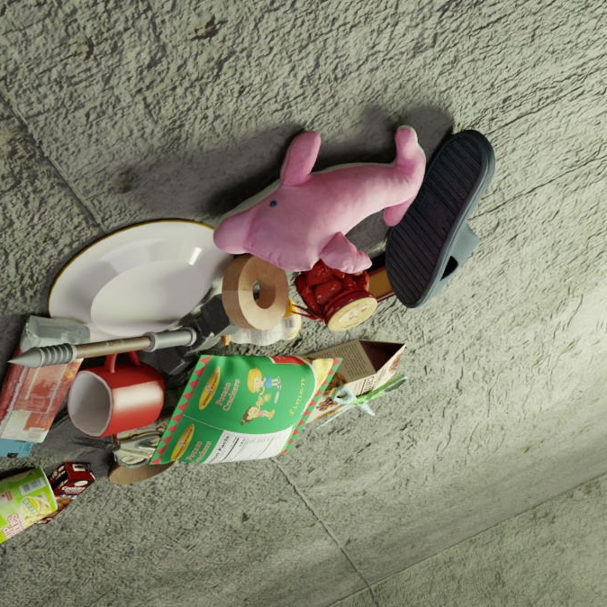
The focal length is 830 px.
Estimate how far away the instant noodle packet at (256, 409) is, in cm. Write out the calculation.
Opposite edges: (150, 463), (338, 360)
Physical span across the line of sight ≈ 30.6 cm
Span in the image = √((338 - 150)² + (463 - 360)²) = 214 px
Depth = focal length × physical span / span in the image = 830 × 30.6 / 214 = 118.7 cm
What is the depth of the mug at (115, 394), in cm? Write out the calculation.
Opposite edges: (67, 395), (164, 395)
Physical span across the line of sight ≈ 12.5 cm
Span in the image = 164 - 67 = 97 px
Depth = focal length × physical span / span in the image = 830 × 12.5 / 97 = 107.0 cm
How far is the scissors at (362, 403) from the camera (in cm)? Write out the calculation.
Opposite edges: (319, 427), (408, 377)
Physical span across the line of sight ≈ 16.5 cm
Span in the image = √((408 - 319)² + (427 - 377)²) = 102 px
Depth = focal length × physical span / span in the image = 830 × 16.5 / 102 = 134.3 cm
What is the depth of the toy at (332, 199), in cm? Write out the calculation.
Opposite edges: (404, 126), (278, 268)
Physical span across the line of sight ≈ 21.1 cm
Span in the image = √((404 - 278)² + (268 - 126)²) = 190 px
Depth = focal length × physical span / span in the image = 830 × 21.1 / 190 = 92.2 cm
